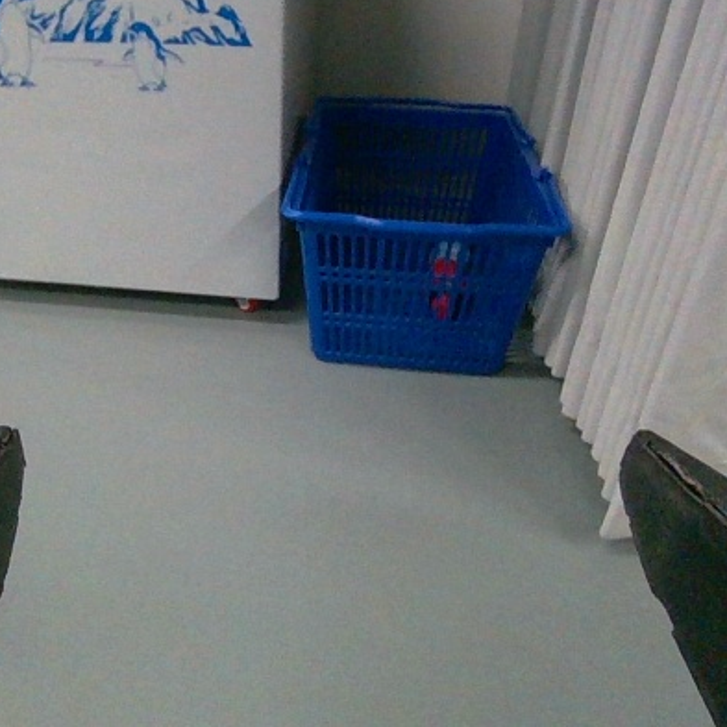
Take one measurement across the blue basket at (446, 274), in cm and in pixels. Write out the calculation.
Real size ≈ 29.3 cm
Edge pixels: (297, 225), (550, 245)
Size in the image = √((550 − 297)² + (245 − 225)²) = 254 px
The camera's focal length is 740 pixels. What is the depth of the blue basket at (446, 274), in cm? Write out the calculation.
Distance = focal length × real size / size in the image = 740 × 29.3 / 254 = 85.4 cm
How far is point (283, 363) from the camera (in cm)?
100.8
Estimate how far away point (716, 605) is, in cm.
8.2
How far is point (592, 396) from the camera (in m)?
0.79
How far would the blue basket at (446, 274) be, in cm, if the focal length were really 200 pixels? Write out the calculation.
Distance = focal length × real size / size in the image = 200 × 29.3 / 254 = 23.1 cm
